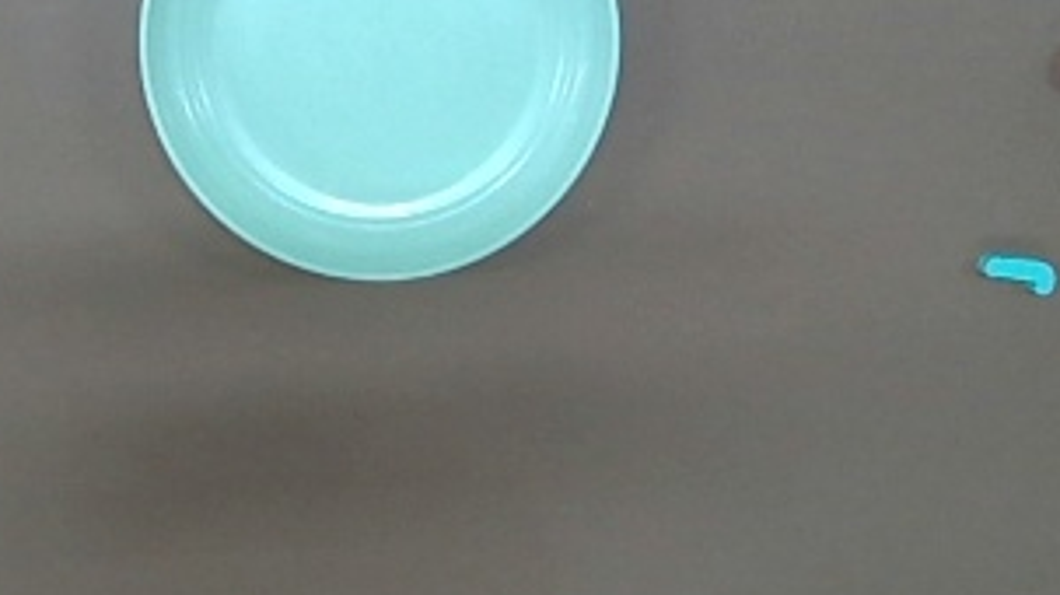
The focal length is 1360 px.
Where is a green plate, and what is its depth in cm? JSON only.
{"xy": [383, 12], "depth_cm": 57.8}
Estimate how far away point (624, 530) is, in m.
0.622
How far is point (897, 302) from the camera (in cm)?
60.8
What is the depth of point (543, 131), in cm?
57.7
